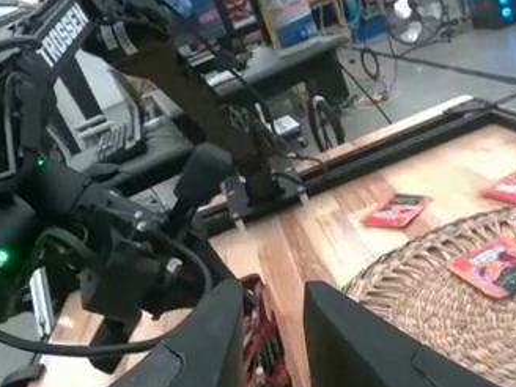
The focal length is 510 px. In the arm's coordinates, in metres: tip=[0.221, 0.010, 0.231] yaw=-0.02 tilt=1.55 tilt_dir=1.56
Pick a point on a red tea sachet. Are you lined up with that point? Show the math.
Red tea sachet: pixel (502, 268)
Where the gripper would land, going straight down: below the image
Offset right in the image ~ 0.172 m
Offset up in the image ~ 0.317 m
Image right, in the arm's axes = (cos(yaw), sin(yaw)) = (cos(-0.02), sin(-0.02)) = (1.000, -0.020)
Image up, in the arm's axes = (-sin(yaw), cos(yaw)) = (0.020, 1.000)
Move = offset right * image right + offset up * image up = 0.172 * (1.000, -0.020) + 0.317 * (0.020, 1.000) = (0.178, 0.314) m
Target = tip + move = (0.221, 0.010) + (0.178, 0.314) = (0.399, 0.324) m
Length of the move = sqrt(0.178**2 + 0.314**2) = 0.361 m
Lined up (within 0.02 m)? 0.361 >= 0.02, so no
